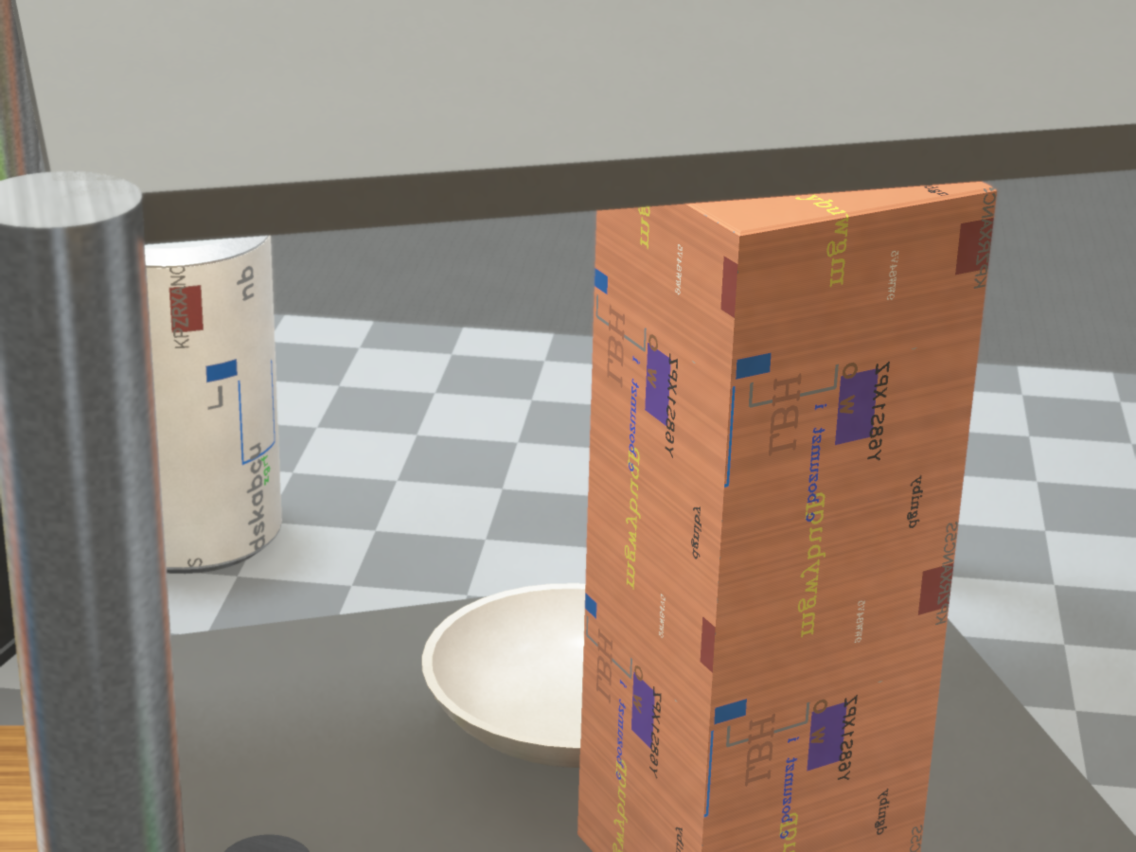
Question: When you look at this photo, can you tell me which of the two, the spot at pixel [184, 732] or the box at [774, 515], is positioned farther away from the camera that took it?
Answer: the spot at pixel [184, 732]

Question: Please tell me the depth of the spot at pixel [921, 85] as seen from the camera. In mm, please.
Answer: 311 millimetres

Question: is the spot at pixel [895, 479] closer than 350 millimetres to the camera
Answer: no

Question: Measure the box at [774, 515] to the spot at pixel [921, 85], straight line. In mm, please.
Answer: 206 millimetres

